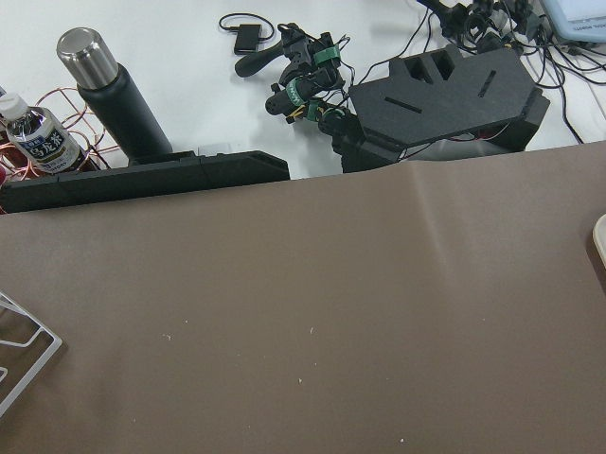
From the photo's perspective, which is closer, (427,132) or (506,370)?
(506,370)

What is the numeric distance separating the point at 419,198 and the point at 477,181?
78 mm

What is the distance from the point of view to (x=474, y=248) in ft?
1.713

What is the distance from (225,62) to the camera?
0.814 metres

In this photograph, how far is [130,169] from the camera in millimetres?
556

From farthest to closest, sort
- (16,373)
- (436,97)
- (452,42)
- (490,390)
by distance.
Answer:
(452,42) > (436,97) > (16,373) > (490,390)

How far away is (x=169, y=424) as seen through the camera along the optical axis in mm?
462

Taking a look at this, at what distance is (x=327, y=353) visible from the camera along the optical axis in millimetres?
482

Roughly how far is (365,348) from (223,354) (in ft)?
0.512

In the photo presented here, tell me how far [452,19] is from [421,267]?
50.4 centimetres

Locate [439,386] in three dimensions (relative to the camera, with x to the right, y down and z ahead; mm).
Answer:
(142, 164, 459)

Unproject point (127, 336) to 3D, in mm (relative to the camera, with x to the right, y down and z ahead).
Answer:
(-202, 123, 507)

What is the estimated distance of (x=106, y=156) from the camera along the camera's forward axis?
27.82 inches

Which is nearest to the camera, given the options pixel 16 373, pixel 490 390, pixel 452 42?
pixel 490 390

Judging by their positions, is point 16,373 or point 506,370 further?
point 16,373

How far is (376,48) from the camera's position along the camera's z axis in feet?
2.649

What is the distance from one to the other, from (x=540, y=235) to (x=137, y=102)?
1.822 ft

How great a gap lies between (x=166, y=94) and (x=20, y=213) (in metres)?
0.326

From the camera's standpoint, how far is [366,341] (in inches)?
19.07

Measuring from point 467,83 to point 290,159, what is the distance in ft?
0.927

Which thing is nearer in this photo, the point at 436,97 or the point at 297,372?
the point at 297,372

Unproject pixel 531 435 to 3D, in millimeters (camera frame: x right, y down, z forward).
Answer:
(225, 204, 433)

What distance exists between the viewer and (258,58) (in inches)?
29.90
